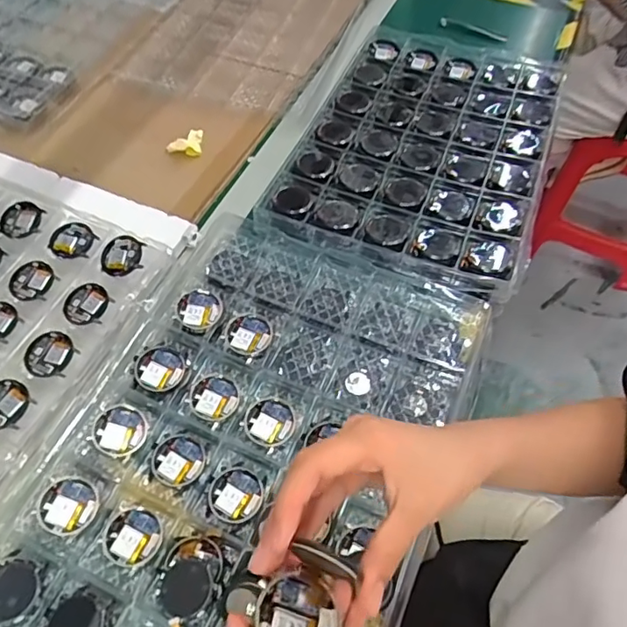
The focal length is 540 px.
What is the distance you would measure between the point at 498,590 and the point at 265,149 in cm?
59.3

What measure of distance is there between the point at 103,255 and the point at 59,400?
15.9cm

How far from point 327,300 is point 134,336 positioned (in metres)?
0.191

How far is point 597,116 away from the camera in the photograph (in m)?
1.150

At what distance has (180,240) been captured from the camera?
0.621 m

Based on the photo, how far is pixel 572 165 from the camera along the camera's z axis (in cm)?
135.8

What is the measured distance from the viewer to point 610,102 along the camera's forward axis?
1.121 meters

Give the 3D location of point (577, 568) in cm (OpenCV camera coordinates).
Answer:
(17.7, 17.1, 36.4)

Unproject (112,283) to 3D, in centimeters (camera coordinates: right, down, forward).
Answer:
(-20.1, -3.0, 54.5)

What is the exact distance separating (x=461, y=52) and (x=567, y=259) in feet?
3.015

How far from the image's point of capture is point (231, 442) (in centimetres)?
47.6

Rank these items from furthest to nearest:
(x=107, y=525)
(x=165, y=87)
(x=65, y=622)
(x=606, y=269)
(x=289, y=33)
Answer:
1. (x=606, y=269)
2. (x=289, y=33)
3. (x=165, y=87)
4. (x=107, y=525)
5. (x=65, y=622)

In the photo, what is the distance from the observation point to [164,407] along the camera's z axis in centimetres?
49.0

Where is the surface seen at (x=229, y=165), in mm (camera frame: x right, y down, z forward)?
(-113, -200, 732)

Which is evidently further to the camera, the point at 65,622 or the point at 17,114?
the point at 17,114

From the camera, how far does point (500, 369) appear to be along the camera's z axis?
1.344 meters

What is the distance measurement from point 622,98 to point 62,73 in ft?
3.475

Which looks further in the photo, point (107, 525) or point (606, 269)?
point (606, 269)

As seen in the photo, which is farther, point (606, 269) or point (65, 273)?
point (606, 269)

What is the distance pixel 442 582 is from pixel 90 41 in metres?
0.857

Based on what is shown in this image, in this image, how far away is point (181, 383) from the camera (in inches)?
19.78

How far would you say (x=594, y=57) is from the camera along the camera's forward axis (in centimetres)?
118.6

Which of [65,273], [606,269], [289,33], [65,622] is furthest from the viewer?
[606,269]
